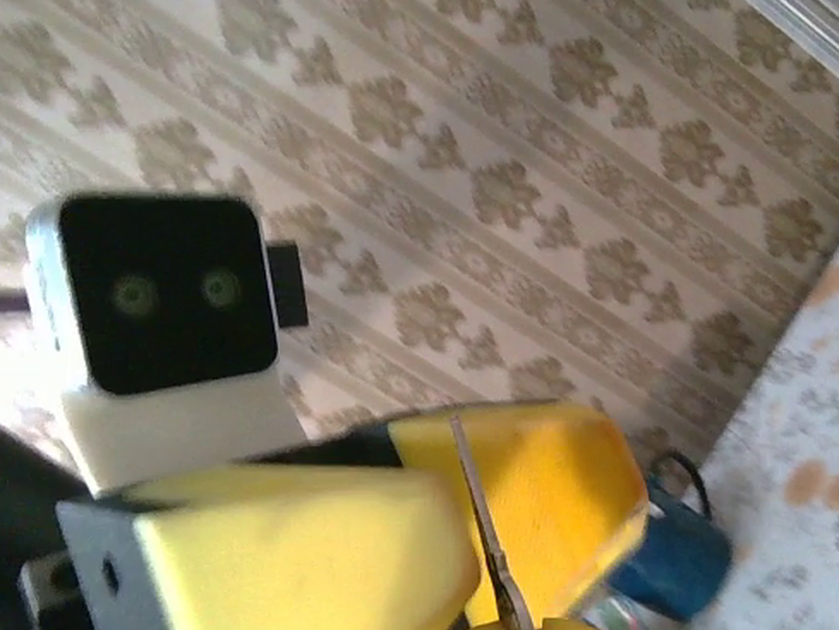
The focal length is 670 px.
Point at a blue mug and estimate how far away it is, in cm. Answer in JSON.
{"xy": [675, 572], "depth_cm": 49.2}
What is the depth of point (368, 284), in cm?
64.9
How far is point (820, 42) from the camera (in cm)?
67.2
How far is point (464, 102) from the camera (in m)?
0.64
